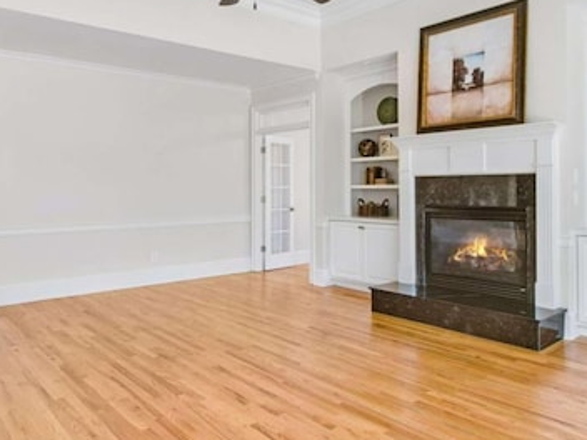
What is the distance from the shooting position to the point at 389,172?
656 centimetres

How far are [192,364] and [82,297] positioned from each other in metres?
2.97

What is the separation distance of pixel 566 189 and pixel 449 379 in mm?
2082

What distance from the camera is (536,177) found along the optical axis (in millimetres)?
4304

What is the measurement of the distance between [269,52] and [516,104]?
298 centimetres

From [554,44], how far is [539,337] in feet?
8.20

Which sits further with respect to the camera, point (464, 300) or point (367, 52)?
point (367, 52)

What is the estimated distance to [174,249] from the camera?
7.18 metres

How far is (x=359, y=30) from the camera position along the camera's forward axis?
6.00 m

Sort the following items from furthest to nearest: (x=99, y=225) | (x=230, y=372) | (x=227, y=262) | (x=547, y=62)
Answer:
(x=227, y=262)
(x=99, y=225)
(x=547, y=62)
(x=230, y=372)

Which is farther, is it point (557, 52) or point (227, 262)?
point (227, 262)

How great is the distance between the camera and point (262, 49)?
5.99 m

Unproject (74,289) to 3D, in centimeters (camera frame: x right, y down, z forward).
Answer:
(-268, 84, 628)

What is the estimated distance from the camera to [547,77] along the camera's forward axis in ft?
14.0

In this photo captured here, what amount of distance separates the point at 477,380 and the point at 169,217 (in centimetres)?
494

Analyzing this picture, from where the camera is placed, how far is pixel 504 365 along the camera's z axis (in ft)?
11.8

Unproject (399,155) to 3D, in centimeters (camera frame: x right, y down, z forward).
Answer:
(120, -73, 559)

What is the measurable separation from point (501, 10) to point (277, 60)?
266cm

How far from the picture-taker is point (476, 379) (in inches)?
132

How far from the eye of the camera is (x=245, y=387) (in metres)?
3.31

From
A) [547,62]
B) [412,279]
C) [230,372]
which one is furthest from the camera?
[412,279]

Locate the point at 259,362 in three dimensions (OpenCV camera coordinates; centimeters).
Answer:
(-25, 106, 377)

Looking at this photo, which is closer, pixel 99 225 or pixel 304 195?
pixel 99 225
